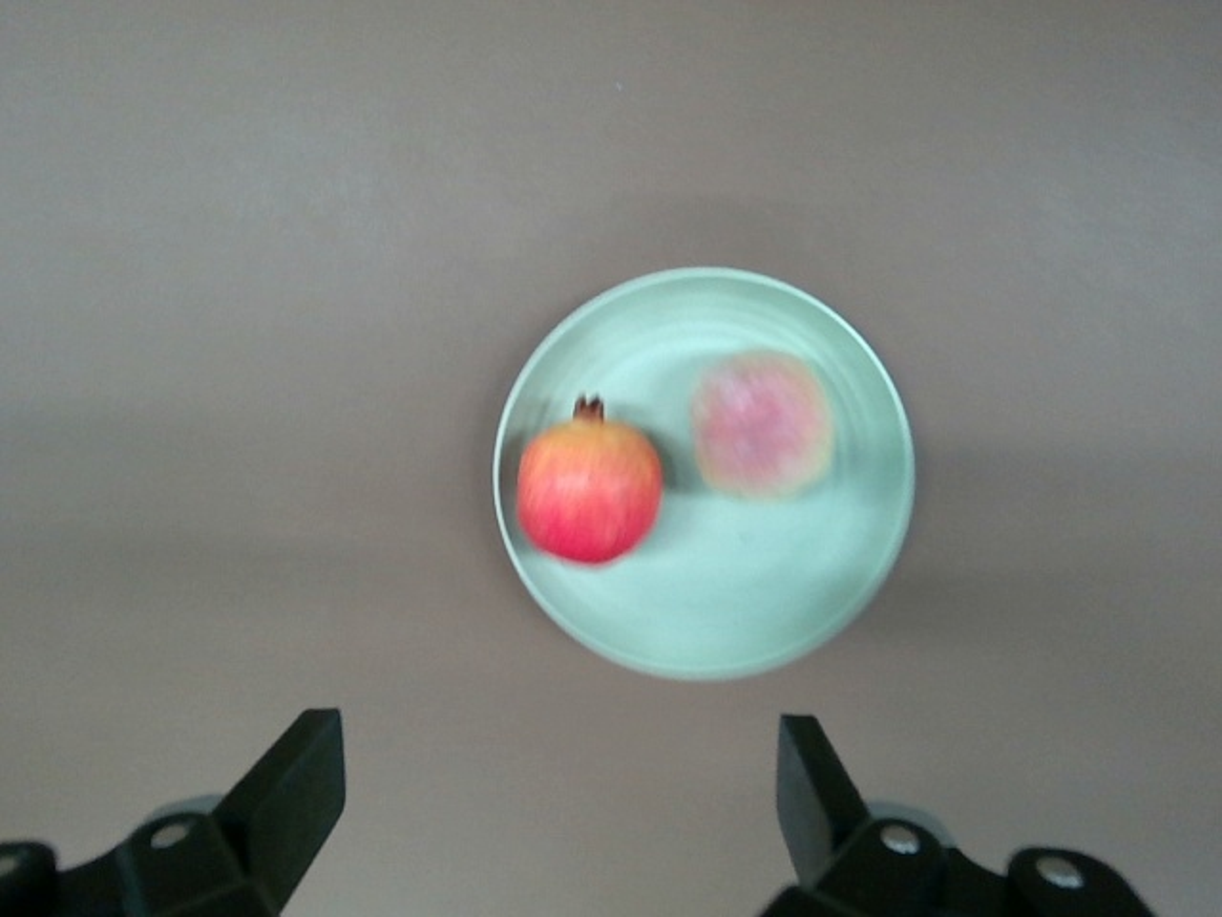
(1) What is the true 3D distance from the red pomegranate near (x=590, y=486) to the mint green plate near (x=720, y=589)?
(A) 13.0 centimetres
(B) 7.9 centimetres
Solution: A
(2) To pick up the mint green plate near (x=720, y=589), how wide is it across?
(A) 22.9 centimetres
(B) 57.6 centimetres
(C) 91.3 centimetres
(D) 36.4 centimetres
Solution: A
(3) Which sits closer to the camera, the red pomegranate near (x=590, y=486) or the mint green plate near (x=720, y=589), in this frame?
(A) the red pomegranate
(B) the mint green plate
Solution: A
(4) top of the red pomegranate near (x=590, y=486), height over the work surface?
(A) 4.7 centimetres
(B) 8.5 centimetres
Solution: B
